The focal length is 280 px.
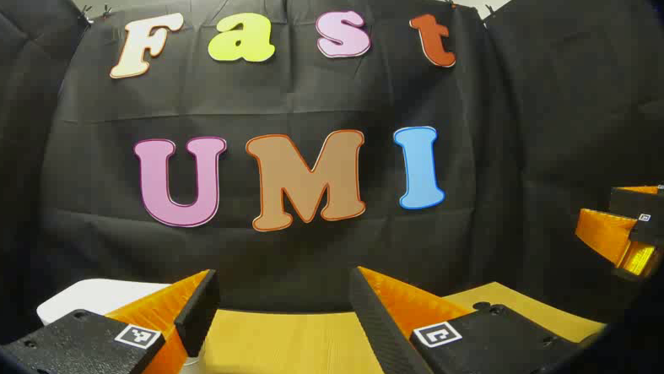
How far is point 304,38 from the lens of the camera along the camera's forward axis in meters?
0.723

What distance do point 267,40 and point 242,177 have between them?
506 mm

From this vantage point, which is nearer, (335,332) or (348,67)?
(335,332)

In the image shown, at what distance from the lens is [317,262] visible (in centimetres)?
74.4

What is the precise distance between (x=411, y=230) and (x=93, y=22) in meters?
1.570

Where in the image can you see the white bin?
[109,298]

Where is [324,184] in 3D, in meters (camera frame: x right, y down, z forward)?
(-0.020, -0.007, 0.717)

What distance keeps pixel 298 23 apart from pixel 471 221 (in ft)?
3.030

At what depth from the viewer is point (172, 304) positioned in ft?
0.345

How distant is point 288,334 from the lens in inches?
23.69

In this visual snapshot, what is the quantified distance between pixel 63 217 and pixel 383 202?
106.9cm

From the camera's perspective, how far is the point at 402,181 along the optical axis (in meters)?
0.750

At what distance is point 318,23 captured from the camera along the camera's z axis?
72.2 centimetres

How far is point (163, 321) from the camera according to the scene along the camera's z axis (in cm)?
8.9

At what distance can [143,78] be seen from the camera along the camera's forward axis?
646 millimetres

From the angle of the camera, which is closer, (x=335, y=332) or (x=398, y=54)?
(x=335, y=332)

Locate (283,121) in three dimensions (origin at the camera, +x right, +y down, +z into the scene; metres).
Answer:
(-0.133, -0.202, 0.702)
